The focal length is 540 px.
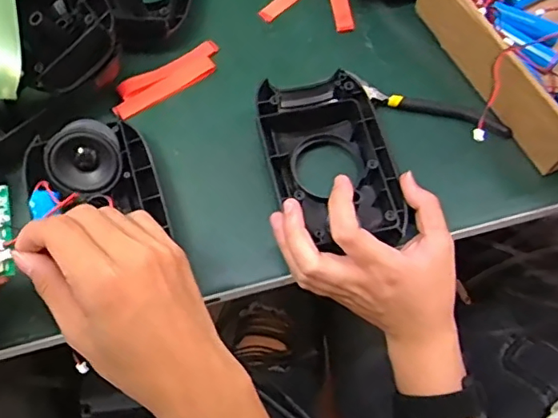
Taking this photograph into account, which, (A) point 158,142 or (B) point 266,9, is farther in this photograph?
(B) point 266,9

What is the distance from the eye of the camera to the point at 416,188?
1.361 feet

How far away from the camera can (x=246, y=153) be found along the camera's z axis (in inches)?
19.00

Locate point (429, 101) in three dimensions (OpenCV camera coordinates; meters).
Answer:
(0.130, -0.093, 0.470)

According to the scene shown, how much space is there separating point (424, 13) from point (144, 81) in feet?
0.87

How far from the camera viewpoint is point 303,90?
1.546ft

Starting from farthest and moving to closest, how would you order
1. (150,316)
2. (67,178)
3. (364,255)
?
(67,178) → (364,255) → (150,316)

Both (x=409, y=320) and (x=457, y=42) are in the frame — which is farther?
(x=457, y=42)

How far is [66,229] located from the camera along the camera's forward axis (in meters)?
0.30

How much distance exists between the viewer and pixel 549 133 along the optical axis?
1.365 feet

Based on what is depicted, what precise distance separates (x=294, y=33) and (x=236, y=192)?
17.0 centimetres

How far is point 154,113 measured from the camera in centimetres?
48.9

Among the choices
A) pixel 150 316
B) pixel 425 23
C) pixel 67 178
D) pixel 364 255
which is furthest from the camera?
pixel 425 23

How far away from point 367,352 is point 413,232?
215 millimetres

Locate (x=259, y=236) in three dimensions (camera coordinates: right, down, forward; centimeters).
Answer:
(-1.5, 2.3, 43.7)

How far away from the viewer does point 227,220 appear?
1.466 ft

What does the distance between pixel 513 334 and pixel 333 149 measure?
11.68 inches

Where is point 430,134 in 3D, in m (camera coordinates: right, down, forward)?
(0.133, -0.065, 0.478)

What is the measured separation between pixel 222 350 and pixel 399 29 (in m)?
0.34

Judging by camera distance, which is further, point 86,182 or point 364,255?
point 86,182

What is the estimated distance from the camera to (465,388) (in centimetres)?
41.0

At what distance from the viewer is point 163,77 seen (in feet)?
1.64

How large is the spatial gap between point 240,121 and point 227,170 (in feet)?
0.17
